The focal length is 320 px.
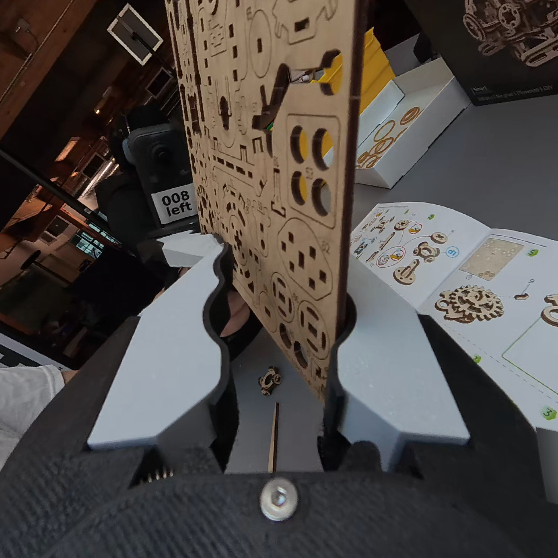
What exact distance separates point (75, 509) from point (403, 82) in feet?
1.86

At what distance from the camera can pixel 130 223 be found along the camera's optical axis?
89.3cm

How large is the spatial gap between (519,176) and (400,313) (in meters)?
0.20

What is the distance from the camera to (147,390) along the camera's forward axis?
7.3 centimetres

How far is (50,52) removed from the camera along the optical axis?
4041 mm

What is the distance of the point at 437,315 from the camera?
0.20 m

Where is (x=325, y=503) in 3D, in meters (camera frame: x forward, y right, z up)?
(0.050, 0.007, -0.034)

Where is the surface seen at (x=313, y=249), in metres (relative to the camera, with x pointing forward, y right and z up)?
(0.091, 0.010, 0.009)

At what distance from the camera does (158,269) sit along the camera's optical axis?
0.23m

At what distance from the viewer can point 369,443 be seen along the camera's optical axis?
0.06m

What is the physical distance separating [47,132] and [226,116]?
19.036 ft

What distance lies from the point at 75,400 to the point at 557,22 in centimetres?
31.6

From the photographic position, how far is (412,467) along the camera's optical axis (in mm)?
60

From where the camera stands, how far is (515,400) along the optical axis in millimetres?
143

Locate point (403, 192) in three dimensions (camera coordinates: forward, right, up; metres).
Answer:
(0.325, 0.127, 0.088)

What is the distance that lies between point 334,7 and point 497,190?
224mm

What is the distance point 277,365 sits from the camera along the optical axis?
1.005ft
